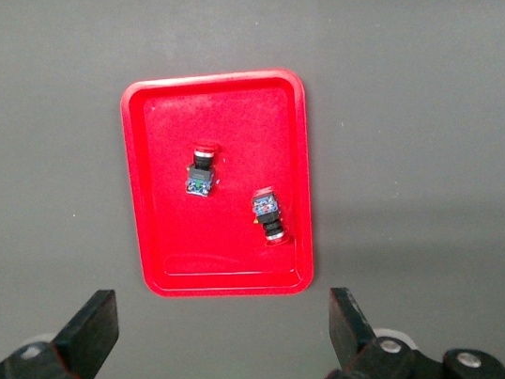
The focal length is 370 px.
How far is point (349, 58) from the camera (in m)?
0.510
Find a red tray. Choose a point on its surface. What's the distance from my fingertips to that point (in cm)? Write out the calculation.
Where the fingertips would meet: at (225, 312), depth ≈ 16.4 cm
Red tray: at (202, 245), depth ≈ 58.1 cm
Ahead = object depth - fingertip depth = 58.1 - 16.4 = 41.7 cm
Right of the fingertips ≈ -6.2 cm
Down from the fingertips ≈ 5.0 cm
Total distance = sqrt(ahead^2 + right^2 + down^2) = sqrt(41.7^2 + (-6.2)^2 + 5.0^2) = 42.5 cm
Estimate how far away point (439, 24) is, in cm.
49.0
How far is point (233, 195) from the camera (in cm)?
56.1
